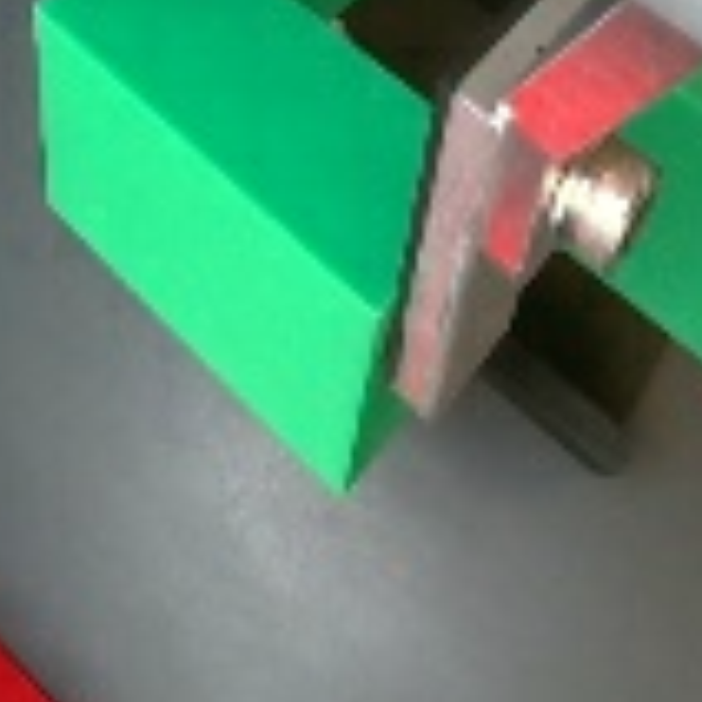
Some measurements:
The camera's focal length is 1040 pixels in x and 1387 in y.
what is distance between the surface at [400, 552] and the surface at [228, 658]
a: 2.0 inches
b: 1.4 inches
a: 2.0 inches
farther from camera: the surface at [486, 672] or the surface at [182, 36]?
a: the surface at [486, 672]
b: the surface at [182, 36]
a: the surface at [486, 672]
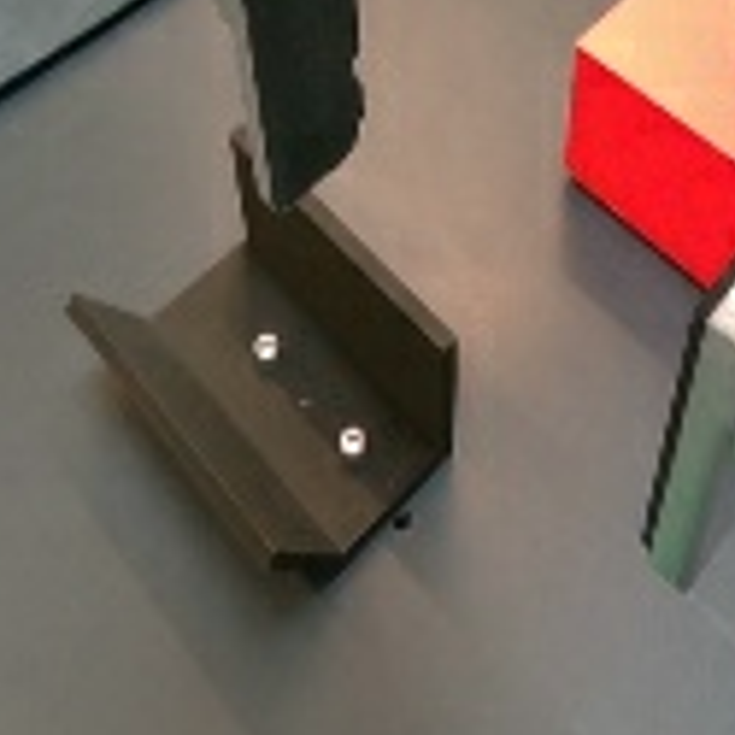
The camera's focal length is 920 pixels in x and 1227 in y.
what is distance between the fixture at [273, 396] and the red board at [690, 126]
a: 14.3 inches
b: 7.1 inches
b: 7.1 inches
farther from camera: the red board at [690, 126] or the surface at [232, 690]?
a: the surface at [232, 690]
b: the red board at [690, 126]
b: the red board at [690, 126]
